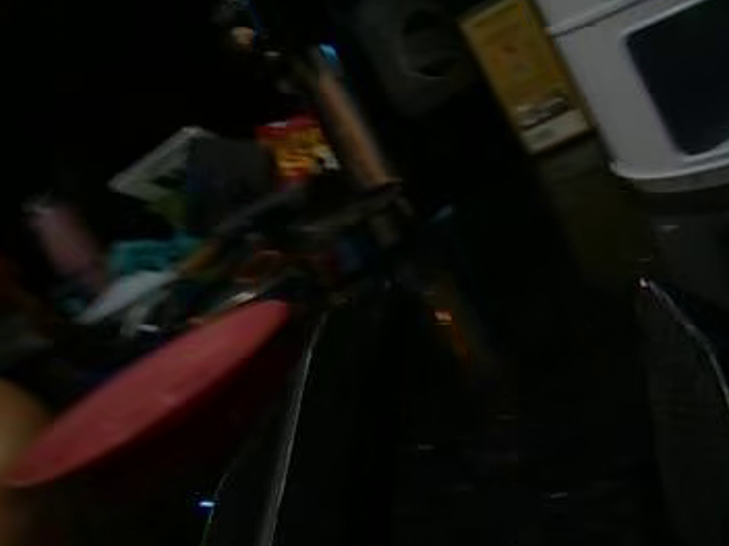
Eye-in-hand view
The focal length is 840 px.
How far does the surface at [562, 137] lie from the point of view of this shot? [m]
0.733 m.

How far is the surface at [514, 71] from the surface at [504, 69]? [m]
0.010 m.

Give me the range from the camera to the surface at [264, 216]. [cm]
93.3 cm.

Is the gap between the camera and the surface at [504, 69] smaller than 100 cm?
Yes.

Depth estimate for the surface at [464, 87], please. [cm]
73.8 cm.

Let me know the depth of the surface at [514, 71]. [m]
0.726 m.

